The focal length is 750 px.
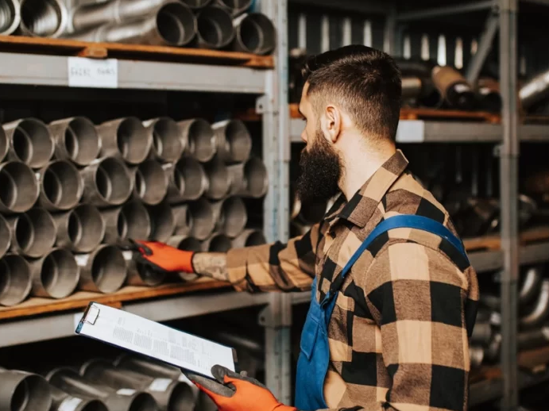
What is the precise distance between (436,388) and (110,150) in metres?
1.33

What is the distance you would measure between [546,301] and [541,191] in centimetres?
61

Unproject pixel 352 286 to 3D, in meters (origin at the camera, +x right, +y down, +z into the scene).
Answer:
(0.17, 0.17, 1.62)

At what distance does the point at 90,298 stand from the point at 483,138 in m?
1.92

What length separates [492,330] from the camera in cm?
353

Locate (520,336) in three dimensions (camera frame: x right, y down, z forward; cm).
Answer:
(123, 65, 372)

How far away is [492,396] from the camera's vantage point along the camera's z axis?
343 centimetres

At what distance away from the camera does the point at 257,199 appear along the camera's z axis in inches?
115

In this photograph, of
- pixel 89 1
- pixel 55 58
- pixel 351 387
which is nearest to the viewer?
pixel 351 387

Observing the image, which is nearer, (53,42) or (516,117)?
(53,42)

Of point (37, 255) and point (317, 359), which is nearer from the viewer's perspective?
point (317, 359)

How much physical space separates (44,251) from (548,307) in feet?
9.00

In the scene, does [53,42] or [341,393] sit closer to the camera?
[341,393]

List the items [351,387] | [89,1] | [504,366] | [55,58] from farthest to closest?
[504,366] > [89,1] > [55,58] > [351,387]

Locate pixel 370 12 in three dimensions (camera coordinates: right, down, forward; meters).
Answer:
(0.48, -0.96, 3.75)

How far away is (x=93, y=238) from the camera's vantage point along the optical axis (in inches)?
89.7

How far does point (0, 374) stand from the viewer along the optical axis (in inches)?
85.8

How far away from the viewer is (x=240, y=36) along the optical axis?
2498mm

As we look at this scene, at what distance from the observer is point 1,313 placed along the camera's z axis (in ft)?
6.63

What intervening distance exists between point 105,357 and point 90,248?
2.21ft

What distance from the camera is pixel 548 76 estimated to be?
3.64 meters

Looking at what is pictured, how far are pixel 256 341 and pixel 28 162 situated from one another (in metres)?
1.17

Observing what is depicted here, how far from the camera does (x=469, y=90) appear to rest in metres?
3.15
